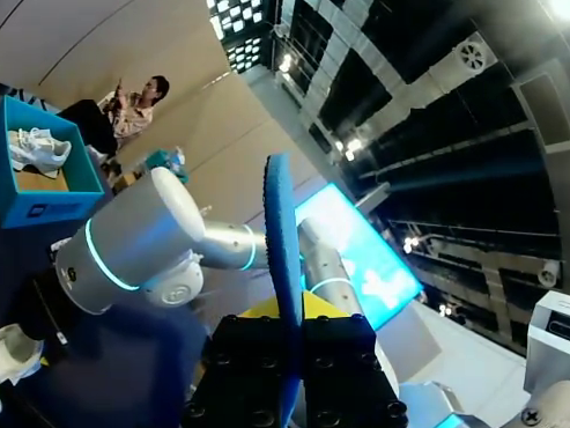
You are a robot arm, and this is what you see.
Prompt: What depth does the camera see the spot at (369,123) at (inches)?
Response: 210.4 in.

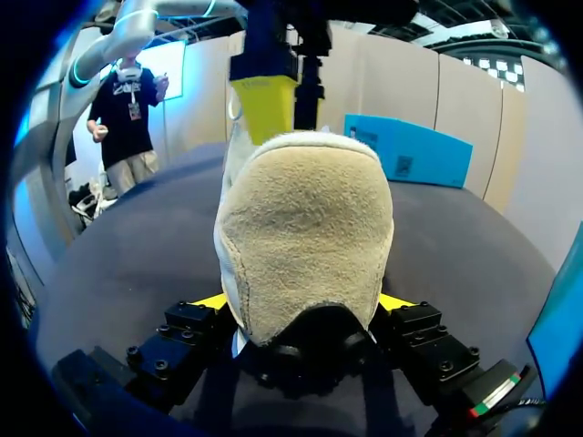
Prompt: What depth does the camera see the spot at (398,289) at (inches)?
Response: 5.9 in.

